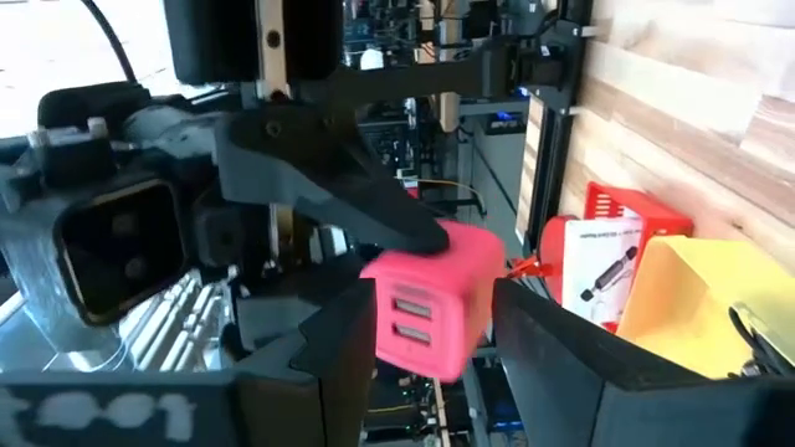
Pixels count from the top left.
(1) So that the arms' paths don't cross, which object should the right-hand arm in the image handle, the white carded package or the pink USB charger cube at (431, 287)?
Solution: The white carded package
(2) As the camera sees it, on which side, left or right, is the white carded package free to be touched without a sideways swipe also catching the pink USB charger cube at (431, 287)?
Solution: Right
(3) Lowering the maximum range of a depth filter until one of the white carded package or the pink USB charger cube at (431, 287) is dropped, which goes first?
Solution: The white carded package
